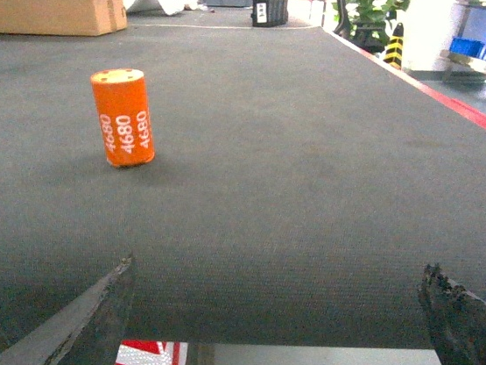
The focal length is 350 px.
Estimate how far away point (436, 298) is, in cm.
9.2
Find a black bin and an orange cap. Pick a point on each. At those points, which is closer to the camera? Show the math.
Black bin: pixel (270, 6), depth: about 137.0 cm
Orange cap: pixel (124, 118), depth: about 30.0 cm
Comparison: 30.0 < 137.0
Closer to the camera: orange cap
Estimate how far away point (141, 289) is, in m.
0.23
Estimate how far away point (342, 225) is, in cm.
26.0
